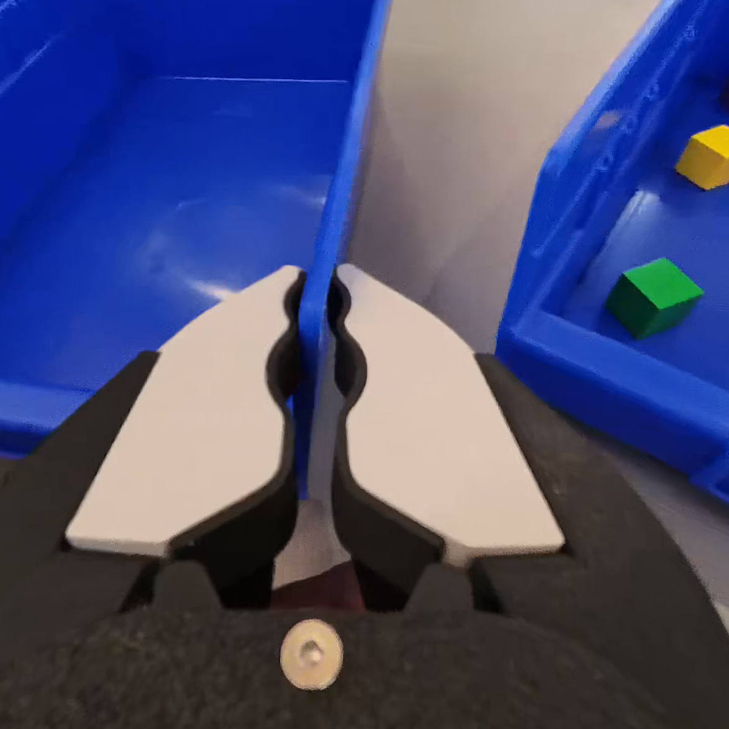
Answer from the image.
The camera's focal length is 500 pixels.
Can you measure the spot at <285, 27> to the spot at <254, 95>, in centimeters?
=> 4.5 cm
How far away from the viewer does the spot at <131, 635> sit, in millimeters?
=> 52 mm
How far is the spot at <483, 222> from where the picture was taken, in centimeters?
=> 25.5 cm
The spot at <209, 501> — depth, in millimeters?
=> 69 mm
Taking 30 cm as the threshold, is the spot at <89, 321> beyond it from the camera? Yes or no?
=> No
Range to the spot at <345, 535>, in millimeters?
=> 79 mm
